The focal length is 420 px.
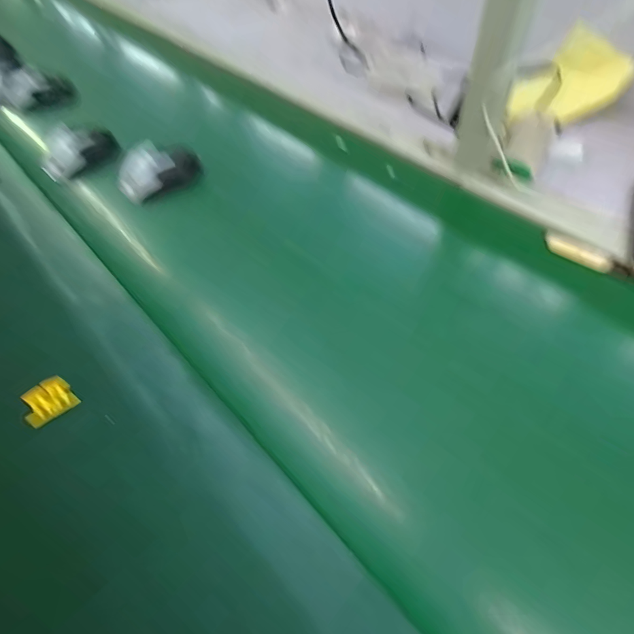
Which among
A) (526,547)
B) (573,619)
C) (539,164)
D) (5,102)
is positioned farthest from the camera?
(5,102)

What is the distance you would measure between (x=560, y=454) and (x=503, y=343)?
211 millimetres

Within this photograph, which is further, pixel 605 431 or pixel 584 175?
pixel 605 431

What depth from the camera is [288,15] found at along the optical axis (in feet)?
3.485

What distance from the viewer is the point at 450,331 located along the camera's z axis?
77.9 cm

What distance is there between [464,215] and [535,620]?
2.159 ft

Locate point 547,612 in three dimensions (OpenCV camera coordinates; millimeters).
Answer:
(356, 456, 646)

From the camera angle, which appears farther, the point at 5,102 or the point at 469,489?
the point at 5,102

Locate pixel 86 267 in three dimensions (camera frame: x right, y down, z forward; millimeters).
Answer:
(-401, -86, 730)

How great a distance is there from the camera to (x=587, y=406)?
2.382ft

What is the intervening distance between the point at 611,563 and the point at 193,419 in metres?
0.666

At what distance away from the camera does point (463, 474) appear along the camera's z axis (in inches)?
30.11

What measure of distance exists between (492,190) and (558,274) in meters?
0.307

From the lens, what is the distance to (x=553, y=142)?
1.858 feet

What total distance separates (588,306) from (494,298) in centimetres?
15.5

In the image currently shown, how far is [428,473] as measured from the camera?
772 mm

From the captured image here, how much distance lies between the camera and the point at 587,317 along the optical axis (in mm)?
736

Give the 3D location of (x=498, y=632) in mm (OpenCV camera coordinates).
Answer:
(284, 492, 654)

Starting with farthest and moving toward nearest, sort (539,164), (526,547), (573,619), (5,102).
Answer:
1. (5,102)
2. (526,547)
3. (573,619)
4. (539,164)

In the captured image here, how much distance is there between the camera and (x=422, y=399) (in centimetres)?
78.6

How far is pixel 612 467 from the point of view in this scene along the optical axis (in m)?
0.684

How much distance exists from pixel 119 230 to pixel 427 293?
51.2 centimetres
